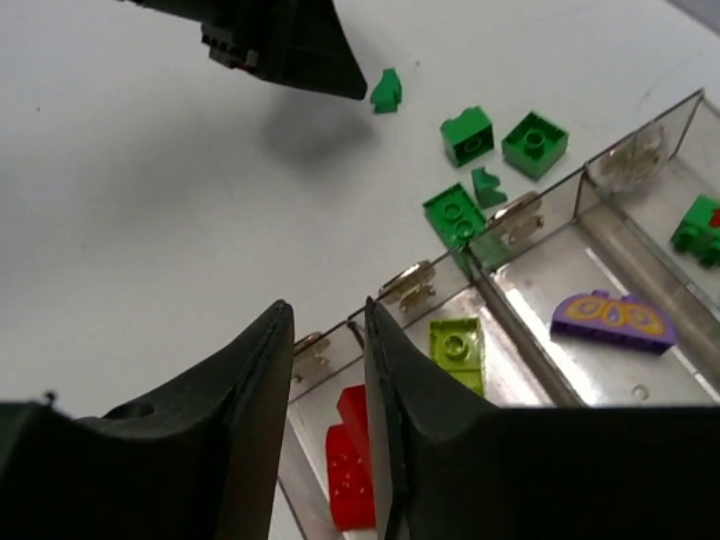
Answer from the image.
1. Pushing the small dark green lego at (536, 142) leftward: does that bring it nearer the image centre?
yes
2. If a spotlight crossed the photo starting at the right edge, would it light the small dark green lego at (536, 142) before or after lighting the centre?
before
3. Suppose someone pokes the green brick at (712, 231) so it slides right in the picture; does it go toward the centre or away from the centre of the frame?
away from the centre
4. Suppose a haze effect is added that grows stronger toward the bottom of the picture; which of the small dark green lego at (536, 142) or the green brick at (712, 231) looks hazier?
the green brick
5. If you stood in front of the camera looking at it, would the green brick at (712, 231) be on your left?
yes
